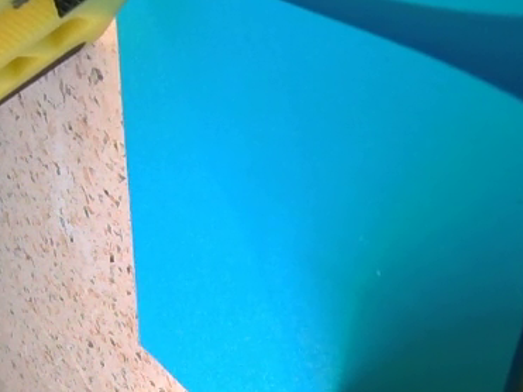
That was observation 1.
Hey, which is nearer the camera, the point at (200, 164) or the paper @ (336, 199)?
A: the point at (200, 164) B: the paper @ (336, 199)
B
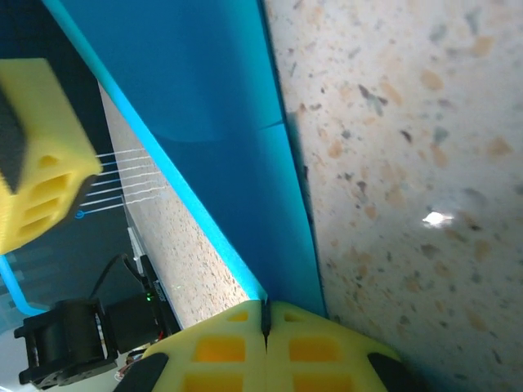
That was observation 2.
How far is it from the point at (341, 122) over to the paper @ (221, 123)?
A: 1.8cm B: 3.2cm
B
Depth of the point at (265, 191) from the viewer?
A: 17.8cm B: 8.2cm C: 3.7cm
B
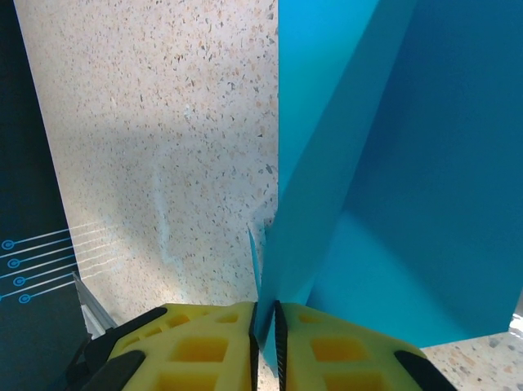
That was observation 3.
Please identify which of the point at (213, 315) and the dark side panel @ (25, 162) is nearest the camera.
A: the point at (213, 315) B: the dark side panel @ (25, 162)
A
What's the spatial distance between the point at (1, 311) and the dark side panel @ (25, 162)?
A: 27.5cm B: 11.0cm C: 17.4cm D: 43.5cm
A
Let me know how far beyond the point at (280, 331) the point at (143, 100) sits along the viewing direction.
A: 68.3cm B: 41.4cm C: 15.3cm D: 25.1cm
C
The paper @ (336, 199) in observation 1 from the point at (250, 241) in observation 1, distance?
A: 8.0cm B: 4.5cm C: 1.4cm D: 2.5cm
D
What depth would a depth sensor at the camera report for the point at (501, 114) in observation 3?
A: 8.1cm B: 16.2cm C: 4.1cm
A
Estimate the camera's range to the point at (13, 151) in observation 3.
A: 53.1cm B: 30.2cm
A
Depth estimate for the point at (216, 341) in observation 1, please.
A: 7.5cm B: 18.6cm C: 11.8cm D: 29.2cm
C
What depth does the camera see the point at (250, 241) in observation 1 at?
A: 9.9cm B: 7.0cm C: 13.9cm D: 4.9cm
A
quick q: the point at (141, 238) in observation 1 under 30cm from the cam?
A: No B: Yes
B
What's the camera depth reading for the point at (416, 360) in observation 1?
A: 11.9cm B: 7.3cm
B
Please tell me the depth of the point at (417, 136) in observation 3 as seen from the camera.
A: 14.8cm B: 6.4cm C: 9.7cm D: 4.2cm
C
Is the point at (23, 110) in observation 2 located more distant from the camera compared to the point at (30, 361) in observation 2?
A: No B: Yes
A
